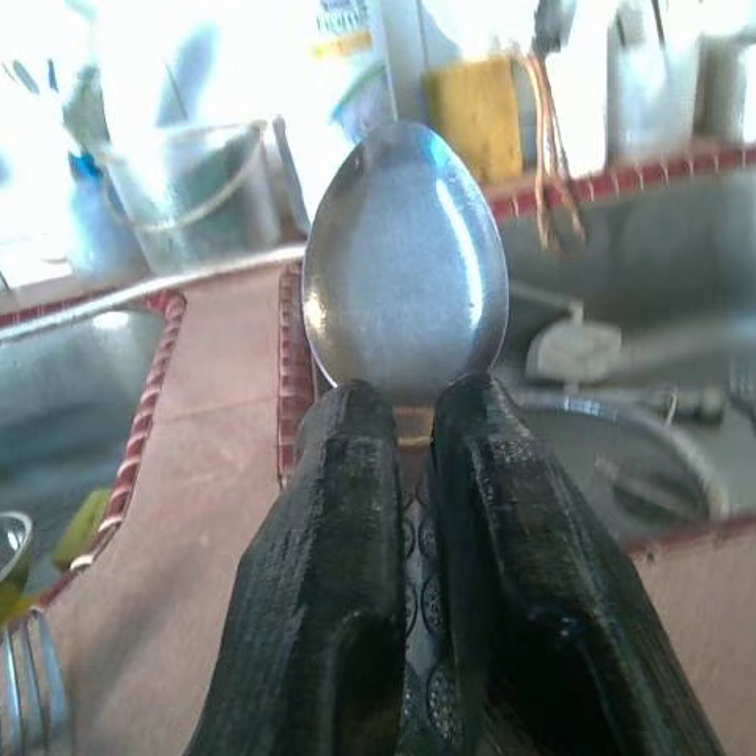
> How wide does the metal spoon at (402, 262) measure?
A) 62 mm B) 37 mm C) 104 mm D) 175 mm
B
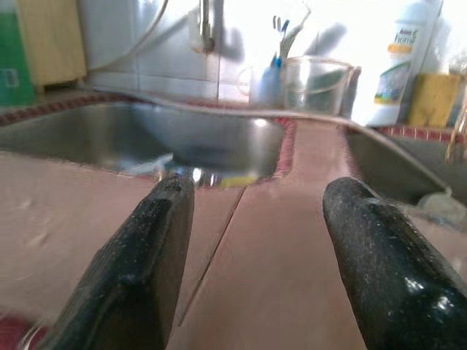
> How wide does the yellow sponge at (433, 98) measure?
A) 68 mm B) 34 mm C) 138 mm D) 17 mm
A
